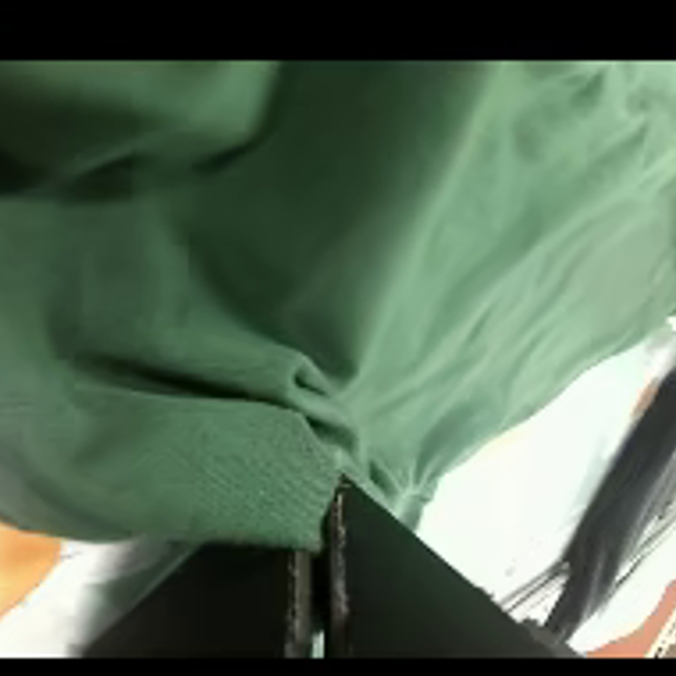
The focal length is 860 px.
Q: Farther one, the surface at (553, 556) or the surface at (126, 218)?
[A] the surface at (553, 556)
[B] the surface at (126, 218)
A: A
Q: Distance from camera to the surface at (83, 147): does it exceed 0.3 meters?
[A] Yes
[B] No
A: B
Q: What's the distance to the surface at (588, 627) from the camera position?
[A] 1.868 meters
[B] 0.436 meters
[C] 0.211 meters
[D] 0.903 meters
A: D
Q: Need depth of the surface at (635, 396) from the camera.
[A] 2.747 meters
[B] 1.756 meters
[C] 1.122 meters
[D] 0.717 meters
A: D
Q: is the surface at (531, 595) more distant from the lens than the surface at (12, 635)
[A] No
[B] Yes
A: B
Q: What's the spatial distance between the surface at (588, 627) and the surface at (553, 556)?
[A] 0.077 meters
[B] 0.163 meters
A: B
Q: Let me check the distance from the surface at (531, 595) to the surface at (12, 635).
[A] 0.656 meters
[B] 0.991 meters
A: A
